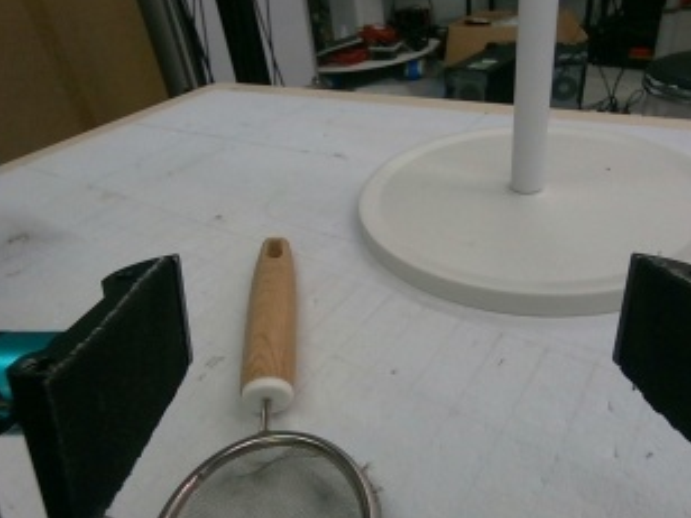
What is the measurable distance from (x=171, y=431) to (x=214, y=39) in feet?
4.722

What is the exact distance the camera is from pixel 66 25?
1.727m

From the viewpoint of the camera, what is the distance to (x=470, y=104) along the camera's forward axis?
1.535ft

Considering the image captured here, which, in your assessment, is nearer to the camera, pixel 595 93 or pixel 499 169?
pixel 499 169

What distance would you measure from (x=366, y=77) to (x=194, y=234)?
2.818m

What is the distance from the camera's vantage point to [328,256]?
28.2 centimetres

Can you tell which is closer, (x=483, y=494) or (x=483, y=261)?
(x=483, y=494)

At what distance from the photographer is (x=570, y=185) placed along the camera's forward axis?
0.285 m

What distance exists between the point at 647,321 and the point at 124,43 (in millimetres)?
2207

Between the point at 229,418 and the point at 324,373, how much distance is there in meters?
0.042

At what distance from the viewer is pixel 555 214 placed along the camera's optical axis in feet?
0.859

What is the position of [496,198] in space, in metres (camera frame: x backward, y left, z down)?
(-0.285, -0.089, -0.036)

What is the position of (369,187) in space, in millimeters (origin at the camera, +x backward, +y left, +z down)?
(-319, -16, -47)

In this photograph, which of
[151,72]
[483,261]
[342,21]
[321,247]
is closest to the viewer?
[483,261]

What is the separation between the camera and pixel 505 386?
7.41 inches

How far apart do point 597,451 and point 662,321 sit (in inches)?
4.02

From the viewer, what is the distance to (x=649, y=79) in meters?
1.102

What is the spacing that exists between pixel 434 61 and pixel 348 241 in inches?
119.26

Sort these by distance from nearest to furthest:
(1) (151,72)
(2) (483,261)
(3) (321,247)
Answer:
(2) (483,261) → (3) (321,247) → (1) (151,72)

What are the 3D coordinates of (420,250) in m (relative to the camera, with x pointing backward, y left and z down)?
(-0.253, -0.039, -0.005)

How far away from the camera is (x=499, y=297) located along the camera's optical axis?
22.0 centimetres

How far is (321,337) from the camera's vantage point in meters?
0.227
